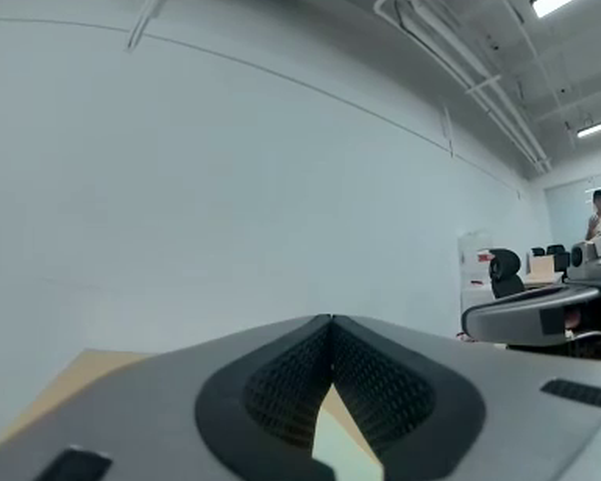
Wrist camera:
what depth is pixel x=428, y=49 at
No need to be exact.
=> Maybe 1.38 metres.
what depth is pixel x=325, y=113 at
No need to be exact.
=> Maybe 1.30 metres.
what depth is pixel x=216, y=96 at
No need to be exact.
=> Maybe 1.01 metres.
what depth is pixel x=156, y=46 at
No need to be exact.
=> Maybe 0.87 metres.
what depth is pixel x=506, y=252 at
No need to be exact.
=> Maybe 1.09 metres.
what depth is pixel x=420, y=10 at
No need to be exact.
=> Maybe 1.05 metres.
